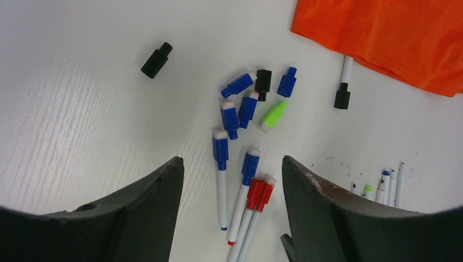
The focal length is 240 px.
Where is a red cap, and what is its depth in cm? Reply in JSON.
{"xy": [257, 184], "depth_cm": 26.8}
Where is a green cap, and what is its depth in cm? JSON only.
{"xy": [269, 120], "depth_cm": 25.9}
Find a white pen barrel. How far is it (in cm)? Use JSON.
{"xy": [222, 201], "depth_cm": 26.0}
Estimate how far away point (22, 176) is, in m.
0.186
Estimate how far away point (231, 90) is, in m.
0.238
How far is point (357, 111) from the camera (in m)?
0.329
